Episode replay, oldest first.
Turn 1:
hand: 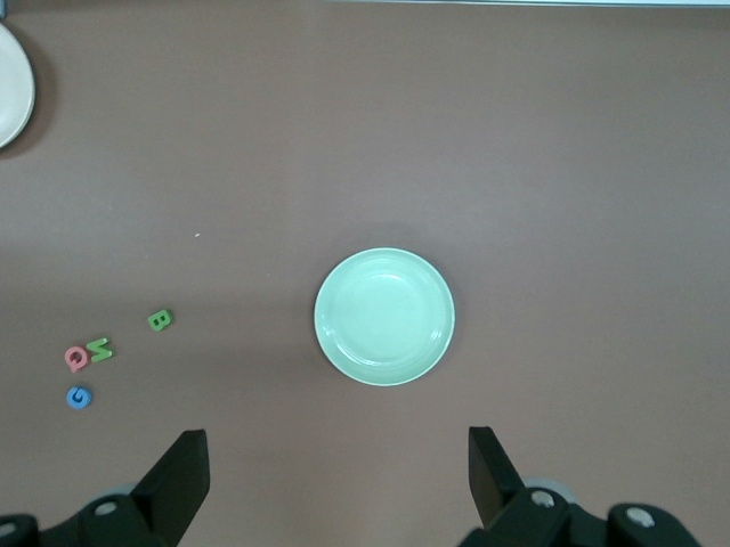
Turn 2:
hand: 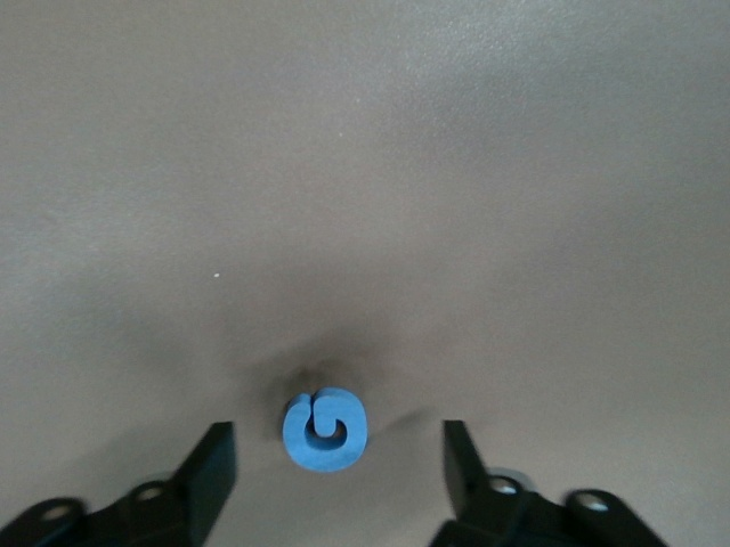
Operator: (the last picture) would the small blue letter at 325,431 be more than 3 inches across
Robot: no
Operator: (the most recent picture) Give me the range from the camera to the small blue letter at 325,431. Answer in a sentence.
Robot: Relative to the camera, the small blue letter at 325,431 sits at a depth of 6 inches.
